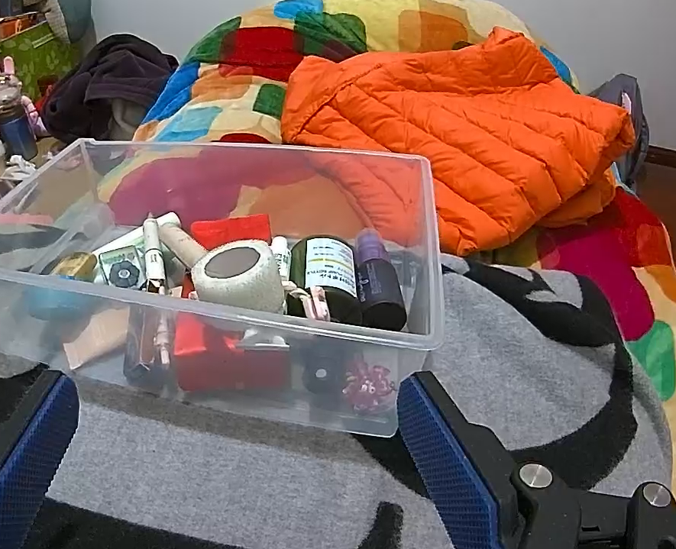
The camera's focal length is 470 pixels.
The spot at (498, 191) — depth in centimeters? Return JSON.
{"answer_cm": 47.4}

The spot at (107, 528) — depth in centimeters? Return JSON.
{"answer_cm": 16.4}

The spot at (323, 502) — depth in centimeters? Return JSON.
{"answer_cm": 18.9}

